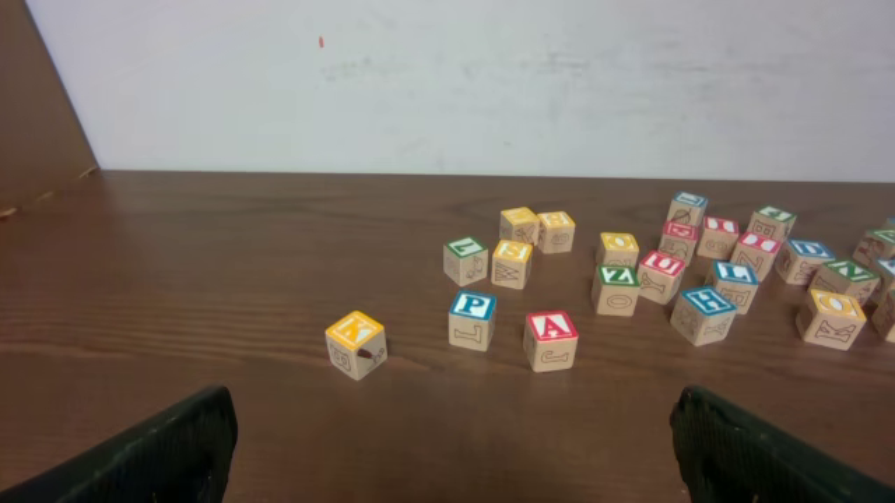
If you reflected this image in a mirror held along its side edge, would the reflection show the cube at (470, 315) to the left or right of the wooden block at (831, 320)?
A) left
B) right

B

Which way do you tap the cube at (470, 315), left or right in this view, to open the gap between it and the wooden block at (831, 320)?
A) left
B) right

A

